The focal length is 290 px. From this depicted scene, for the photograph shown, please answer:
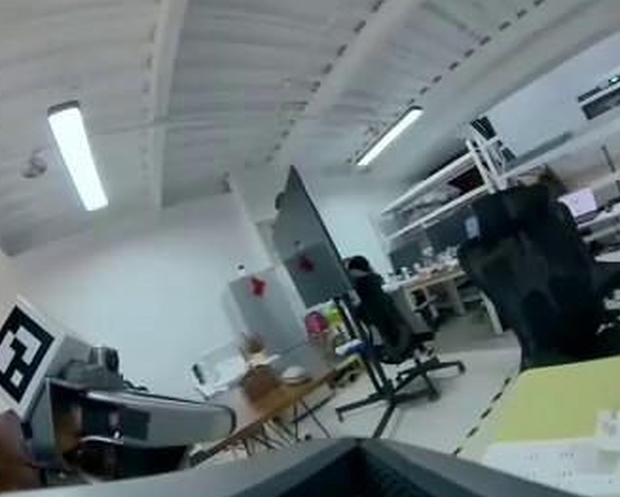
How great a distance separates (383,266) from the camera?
4.188 meters

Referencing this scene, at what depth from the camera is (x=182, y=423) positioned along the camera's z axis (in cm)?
16.8

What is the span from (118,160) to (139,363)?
6.136 feet

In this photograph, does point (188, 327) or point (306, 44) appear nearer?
point (306, 44)

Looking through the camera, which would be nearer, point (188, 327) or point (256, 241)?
point (188, 327)

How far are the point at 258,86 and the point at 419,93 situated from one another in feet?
6.916

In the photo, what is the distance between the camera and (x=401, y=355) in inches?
72.62

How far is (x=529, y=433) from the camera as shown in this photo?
27.2cm

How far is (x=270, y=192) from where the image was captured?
3626mm

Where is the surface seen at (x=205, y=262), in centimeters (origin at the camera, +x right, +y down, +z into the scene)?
(-114.4, 13.7, 313.4)

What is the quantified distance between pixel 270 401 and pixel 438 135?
3938 millimetres

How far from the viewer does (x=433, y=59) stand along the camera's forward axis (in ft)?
8.906

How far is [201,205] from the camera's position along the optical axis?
3345 millimetres

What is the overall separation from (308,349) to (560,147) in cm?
328.0

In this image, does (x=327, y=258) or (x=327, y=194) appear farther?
(x=327, y=194)

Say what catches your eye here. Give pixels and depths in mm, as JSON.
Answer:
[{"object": "charger", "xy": [613, 423], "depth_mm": 137}]

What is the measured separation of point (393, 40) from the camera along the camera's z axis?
7.643 feet

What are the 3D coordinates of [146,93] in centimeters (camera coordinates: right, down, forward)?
(-121.6, -115.3, 195.8)
